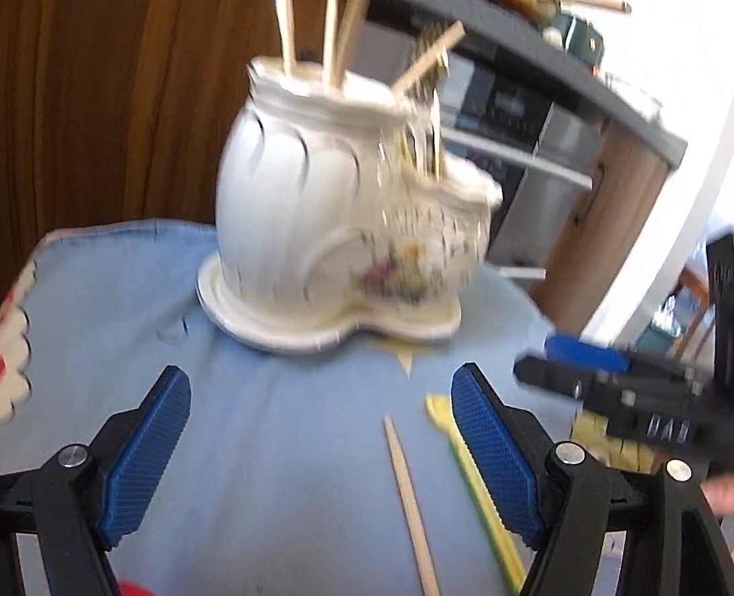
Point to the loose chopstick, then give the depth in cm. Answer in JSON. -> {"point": [419, 551], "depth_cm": 16}
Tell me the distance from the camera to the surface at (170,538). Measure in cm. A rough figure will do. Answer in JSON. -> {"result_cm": 13}
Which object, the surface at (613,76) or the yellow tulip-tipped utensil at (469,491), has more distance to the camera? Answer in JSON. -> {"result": "surface at (613,76)"}
